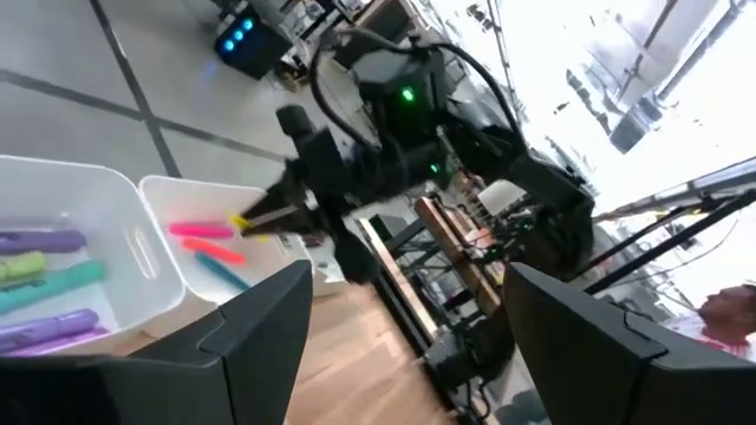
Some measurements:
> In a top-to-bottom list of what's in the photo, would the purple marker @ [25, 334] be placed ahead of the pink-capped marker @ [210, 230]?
no
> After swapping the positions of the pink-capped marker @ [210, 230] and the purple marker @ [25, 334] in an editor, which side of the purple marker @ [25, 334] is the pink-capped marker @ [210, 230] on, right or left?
left
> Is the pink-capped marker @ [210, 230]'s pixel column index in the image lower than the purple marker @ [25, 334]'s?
no
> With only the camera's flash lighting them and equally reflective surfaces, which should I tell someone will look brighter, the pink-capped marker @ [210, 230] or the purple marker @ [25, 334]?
the purple marker
